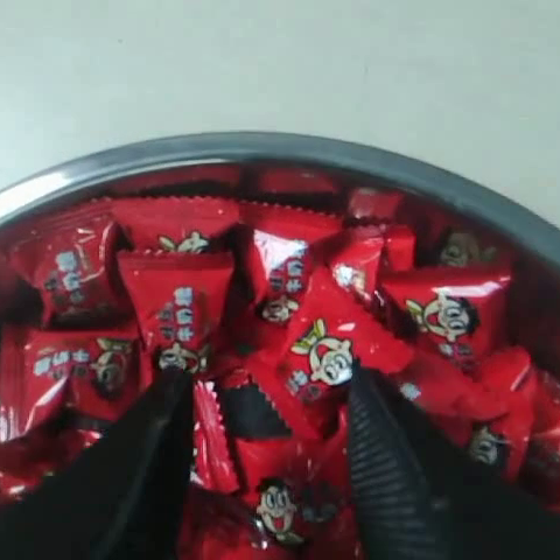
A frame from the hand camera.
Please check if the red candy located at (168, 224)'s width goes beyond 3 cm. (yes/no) no
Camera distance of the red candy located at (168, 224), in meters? about 0.138 m
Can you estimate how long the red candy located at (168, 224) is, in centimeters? about 2.7 cm
